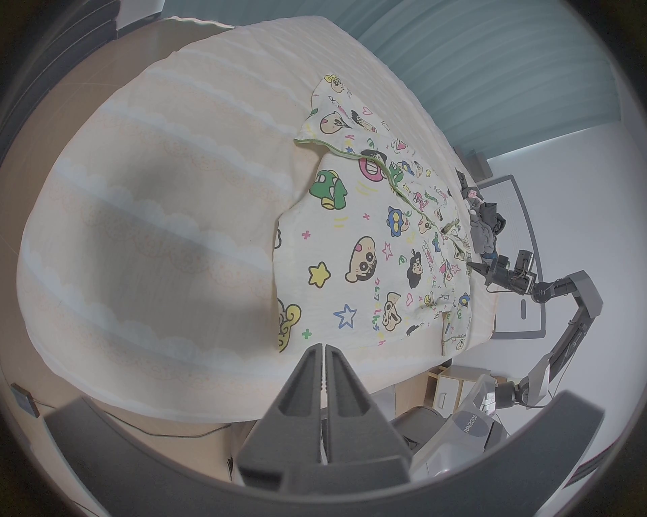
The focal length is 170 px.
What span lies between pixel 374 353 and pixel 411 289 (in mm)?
113

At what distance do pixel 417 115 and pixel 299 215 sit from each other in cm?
85.2

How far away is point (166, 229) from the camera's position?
9.5 cm

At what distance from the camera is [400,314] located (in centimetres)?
22.2

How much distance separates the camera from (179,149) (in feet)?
0.342

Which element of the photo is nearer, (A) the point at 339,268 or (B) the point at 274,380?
(B) the point at 274,380

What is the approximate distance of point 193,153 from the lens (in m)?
0.111

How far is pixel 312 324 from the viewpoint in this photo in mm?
139

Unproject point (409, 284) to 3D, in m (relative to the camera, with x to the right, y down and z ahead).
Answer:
(0.128, 0.039, 0.242)

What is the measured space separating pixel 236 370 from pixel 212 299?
0.055 metres

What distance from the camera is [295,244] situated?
15.0 centimetres

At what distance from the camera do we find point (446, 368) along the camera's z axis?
1116mm

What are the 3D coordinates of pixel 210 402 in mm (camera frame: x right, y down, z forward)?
(-85, 109, 94)

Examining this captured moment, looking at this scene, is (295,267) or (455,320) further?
(455,320)

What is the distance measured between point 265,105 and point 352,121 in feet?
0.506

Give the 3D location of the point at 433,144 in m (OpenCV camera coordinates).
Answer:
(0.478, -0.498, 0.597)

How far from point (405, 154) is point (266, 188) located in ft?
1.081

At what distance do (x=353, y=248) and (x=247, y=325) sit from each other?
0.396ft

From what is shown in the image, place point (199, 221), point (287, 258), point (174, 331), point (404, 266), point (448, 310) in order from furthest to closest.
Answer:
point (448, 310), point (404, 266), point (287, 258), point (199, 221), point (174, 331)

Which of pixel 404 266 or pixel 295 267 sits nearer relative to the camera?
pixel 295 267

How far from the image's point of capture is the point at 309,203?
15.8cm

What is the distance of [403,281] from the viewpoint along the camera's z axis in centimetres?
23.3

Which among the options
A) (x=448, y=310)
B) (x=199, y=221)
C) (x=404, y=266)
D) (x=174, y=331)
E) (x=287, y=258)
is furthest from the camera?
(x=448, y=310)
